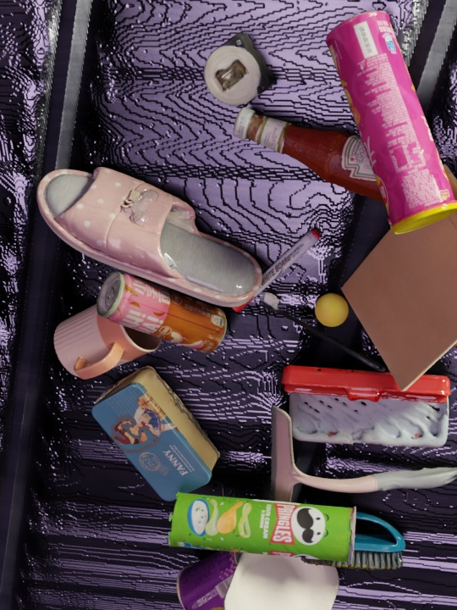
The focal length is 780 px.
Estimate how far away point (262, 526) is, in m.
0.960
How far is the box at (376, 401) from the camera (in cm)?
94.6
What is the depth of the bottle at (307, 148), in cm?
84.3
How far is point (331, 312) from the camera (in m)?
0.906
